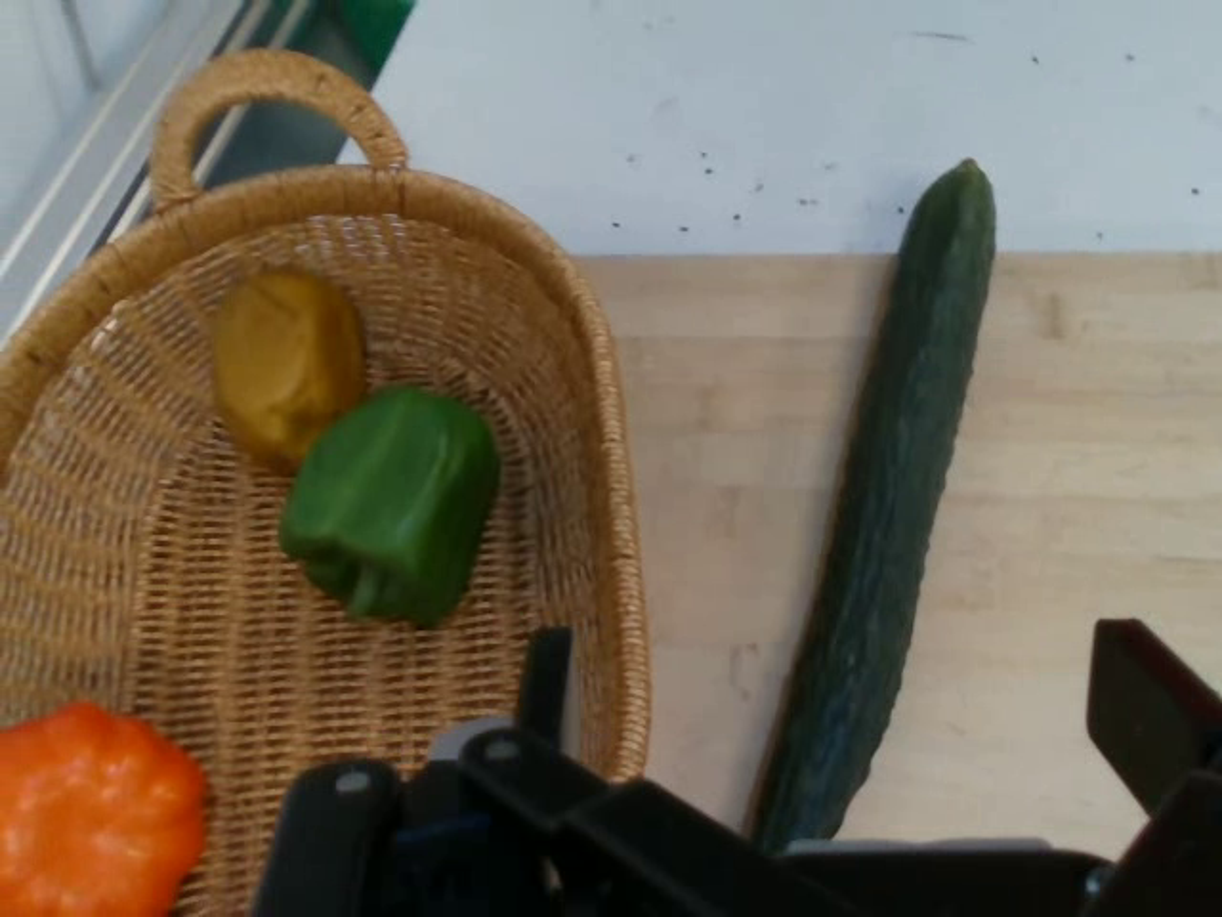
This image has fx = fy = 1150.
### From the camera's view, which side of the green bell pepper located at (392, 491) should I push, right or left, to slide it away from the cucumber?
right

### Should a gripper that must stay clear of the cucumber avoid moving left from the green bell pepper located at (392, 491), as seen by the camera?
no

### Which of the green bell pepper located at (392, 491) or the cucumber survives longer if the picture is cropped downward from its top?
the cucumber

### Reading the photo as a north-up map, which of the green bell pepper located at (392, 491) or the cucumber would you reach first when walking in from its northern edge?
the green bell pepper

